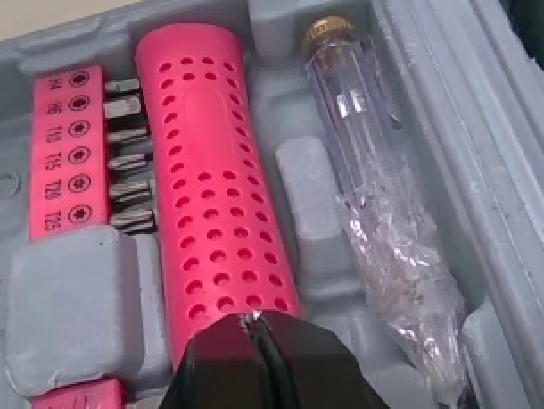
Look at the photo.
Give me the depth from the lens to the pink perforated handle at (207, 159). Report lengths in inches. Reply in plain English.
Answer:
The pink perforated handle at (207, 159) has a depth from the camera of 5.3 in.
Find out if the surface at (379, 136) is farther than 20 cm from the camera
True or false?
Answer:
false
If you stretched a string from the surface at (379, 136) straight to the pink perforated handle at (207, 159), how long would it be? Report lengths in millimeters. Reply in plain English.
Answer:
The pink perforated handle at (207, 159) lies at a distance from the surface at (379, 136) of about 32 mm.
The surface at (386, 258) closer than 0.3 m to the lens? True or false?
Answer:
true
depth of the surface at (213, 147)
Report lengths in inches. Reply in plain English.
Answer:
The distance between the lens and the surface at (213, 147) is 5.3 in.
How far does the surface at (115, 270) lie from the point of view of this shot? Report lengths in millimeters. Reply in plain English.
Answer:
The surface at (115, 270) appears at a camera distance of 123 mm.
